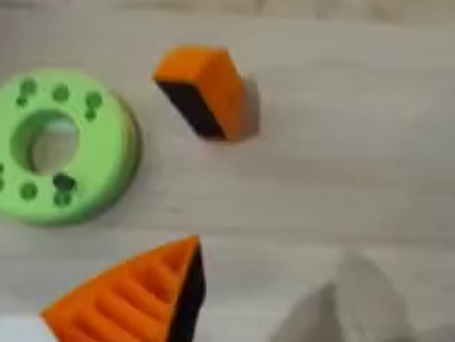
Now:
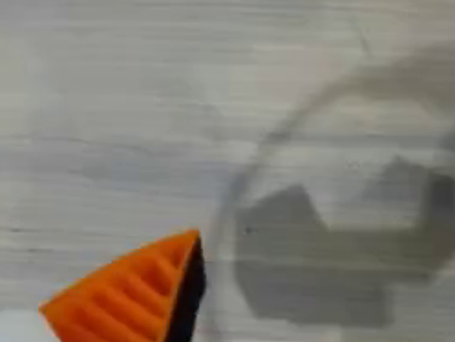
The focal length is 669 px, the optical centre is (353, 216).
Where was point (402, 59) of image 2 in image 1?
[390, 340]
